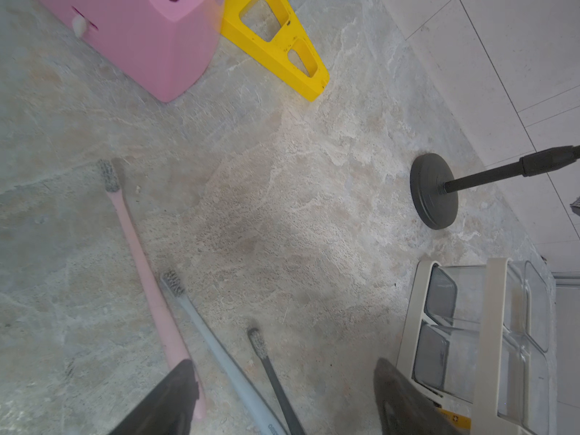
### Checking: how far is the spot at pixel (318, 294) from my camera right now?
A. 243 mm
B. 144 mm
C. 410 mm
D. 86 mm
A

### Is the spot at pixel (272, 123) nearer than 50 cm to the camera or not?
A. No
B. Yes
B

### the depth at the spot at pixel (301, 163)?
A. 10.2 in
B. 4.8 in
A

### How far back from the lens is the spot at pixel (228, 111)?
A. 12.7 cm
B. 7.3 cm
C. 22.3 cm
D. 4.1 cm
C

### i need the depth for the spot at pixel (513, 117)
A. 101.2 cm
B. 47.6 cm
B

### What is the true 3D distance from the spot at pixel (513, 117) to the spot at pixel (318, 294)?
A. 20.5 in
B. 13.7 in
A

